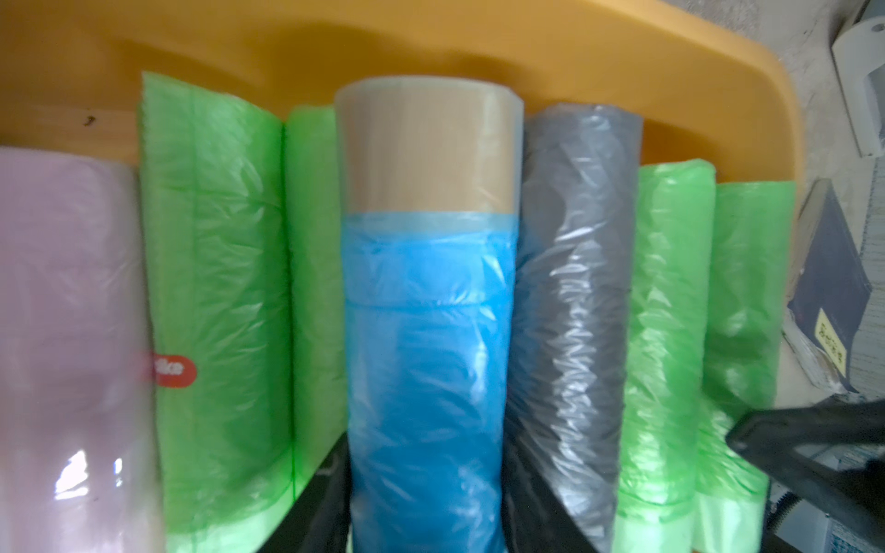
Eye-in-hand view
[INFO] the grey roll seen at (574, 287) z distance from camera (cm): 8.5
[INFO] closer to fingertips, the tray seen at (478, 43) vs the green roll seen at (215, 267): green roll
[INFO] left or right from the gripper to the grey roll seen at (574, 287): right
[INFO] wrist image vertical delta from the tool axis to the grey roll seen at (574, 287) (cm; count up as positive): +4.5
